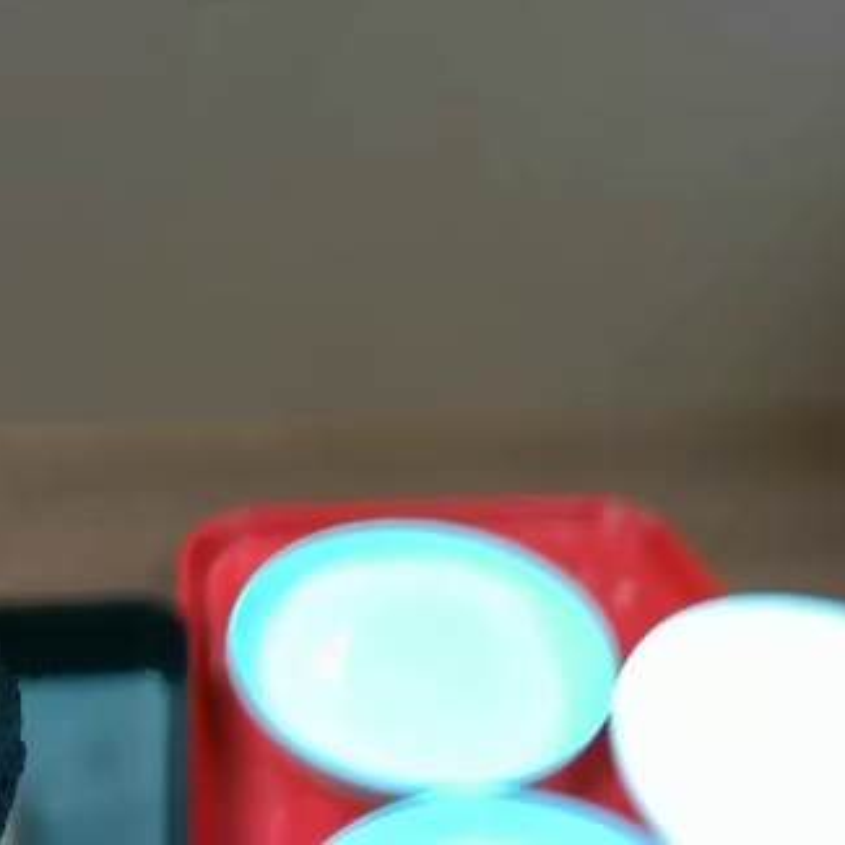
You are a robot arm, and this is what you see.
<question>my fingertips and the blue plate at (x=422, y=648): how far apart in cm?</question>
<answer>34.6</answer>
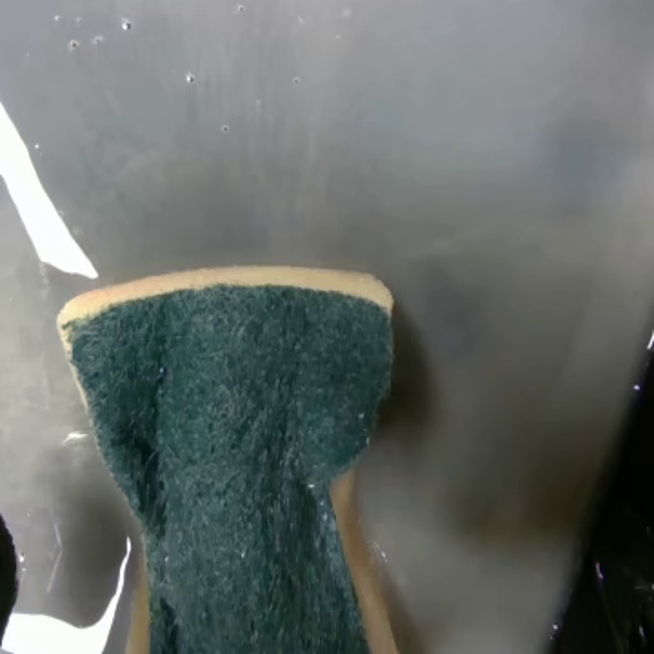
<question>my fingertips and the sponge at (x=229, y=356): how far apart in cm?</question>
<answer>3.2</answer>
